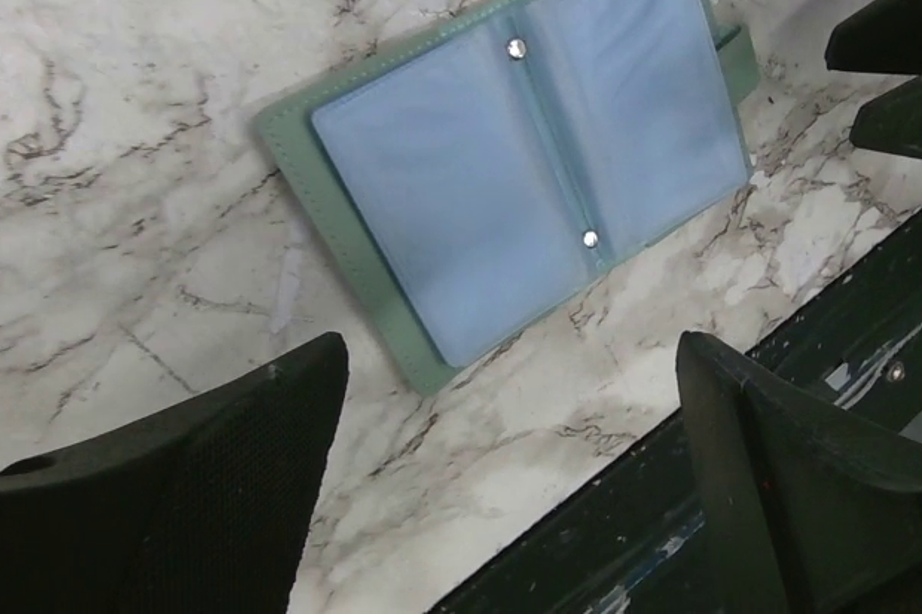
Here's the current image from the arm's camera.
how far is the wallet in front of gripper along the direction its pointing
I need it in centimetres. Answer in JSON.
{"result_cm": 7.8}
